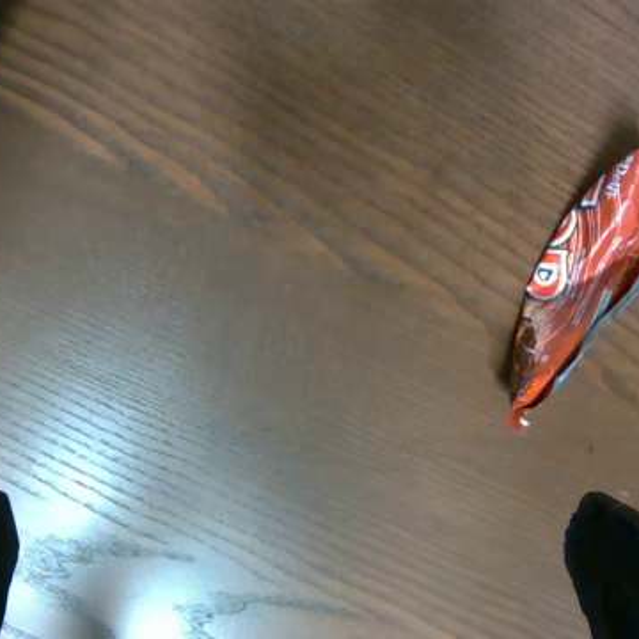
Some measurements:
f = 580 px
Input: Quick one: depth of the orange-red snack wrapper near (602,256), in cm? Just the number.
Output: 31.4
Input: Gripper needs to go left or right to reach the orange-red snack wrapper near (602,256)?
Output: right
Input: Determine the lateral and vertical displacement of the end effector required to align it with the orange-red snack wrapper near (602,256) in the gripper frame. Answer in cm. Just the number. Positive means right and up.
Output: (17.2, -3.4)
